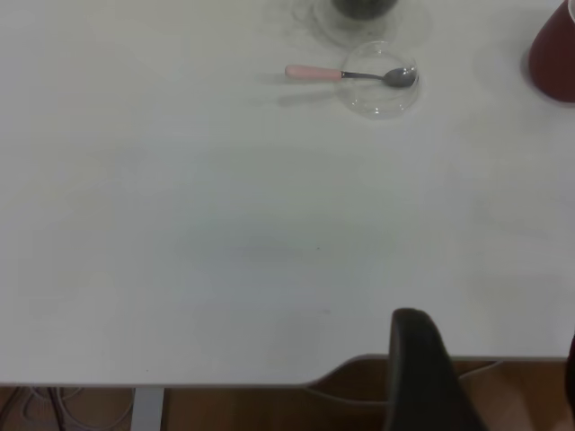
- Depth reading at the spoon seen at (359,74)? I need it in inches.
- 22.8 inches
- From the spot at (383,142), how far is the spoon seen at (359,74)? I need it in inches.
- 3.3 inches
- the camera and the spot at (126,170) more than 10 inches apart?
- yes
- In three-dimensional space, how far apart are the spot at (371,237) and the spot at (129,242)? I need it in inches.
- 8.6 inches
